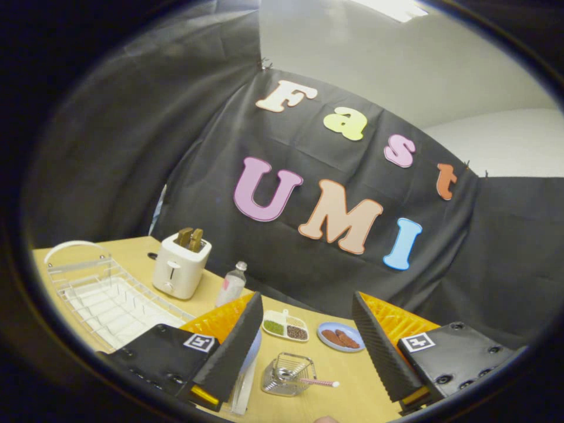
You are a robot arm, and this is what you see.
the surface at x=206, y=117 distance from viewpoint = 94.6 cm.
dist the surface at x=366, y=156 to the surface at x=175, y=176 = 106.7 cm.
the surface at x=348, y=161 depth from viewpoint = 94.8 cm.
